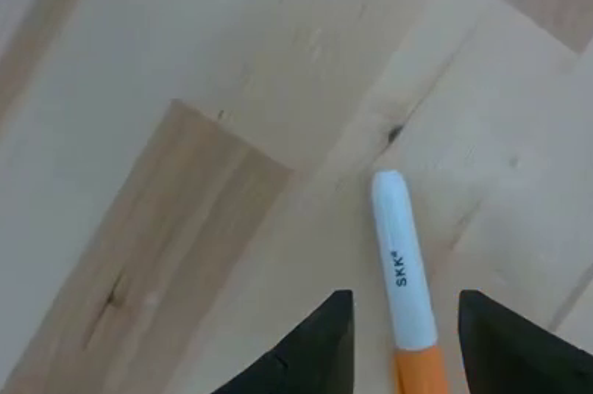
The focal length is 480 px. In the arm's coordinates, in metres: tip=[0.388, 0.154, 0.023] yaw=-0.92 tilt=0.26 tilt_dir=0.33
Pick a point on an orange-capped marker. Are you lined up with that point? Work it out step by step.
Orange-capped marker: at (406, 324)
Spot straight below the gripper: (389, 278)
Gap right in the image ≈ 0.006 m
Gap up in the image ≈ -0.013 m
Image right, in the arm's axes = (cos(yaw), sin(yaw)) = (cos(-0.92), sin(-0.92)) = (0.606, -0.796)
Image up, in the arm's axes = (-sin(yaw), cos(yaw)) = (0.796, 0.606)
Move = gap right × image right + gap up × image up = 0.006 × (0.606, -0.796) + (-0.013) × (0.796, 0.606) = (-0.007, -0.013) m
Goal = tip + move = (0.388, 0.154) + (-0.007, -0.013) = (0.381, 0.141) m
Distance to move = √((-0.007)² + (-0.013)²) = 0.015 m
Lined up (within 0.02 m)? 0.015 < 0.02, so yes
